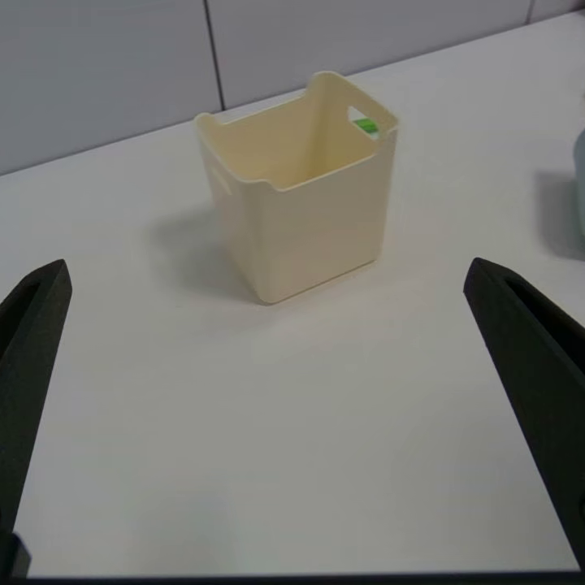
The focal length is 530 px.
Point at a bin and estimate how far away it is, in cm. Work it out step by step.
Pixel: (297, 167)
Opposite edges: (284, 103), (343, 272)
Size in the image = √((343 - 284)² + (272 - 103)²) = 179 px
Actual size ≈ 13.9 cm
Distance from the camera = focal length × actual size / size in the image = 530 × 13.9 / 179 = 41.2 cm
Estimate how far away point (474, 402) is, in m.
0.333
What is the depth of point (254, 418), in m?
0.350
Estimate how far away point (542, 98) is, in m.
0.546
